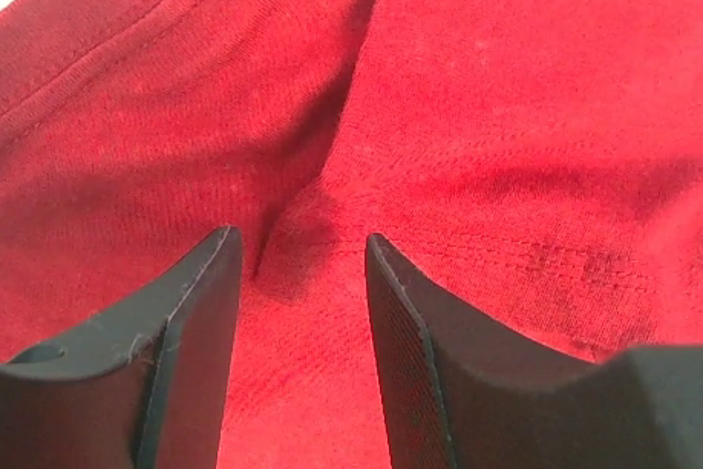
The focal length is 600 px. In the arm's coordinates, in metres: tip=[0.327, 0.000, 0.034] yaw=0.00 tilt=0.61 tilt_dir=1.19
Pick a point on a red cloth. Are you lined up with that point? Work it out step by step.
Red cloth: pixel (490, 32)
Where the gripper would land if lowered vertically: (288, 229)
Error right in the image ~ 0.054 m
Error up in the image ~ 0.050 m
Image right, in the arm's axes = (cos(yaw), sin(yaw)) = (cos(0.00), sin(0.00)) = (1.000, 0.000)
Image up, in the arm's axes = (-sin(yaw), cos(yaw)) = (0.000, 1.000)
Move = error right * image right + error up * image up = 0.054 * (1.000, 0.000) + 0.050 * (0.000, 1.000) = (0.054, 0.050) m
New position = tip + move = (0.327, 0.000) + (0.054, 0.050) = (0.381, 0.050) m
Length of the move = sqrt(0.054**2 + 0.050**2) = 0.074 m
Lined up (within 0.02 m)? 0.074 >= 0.02, so no
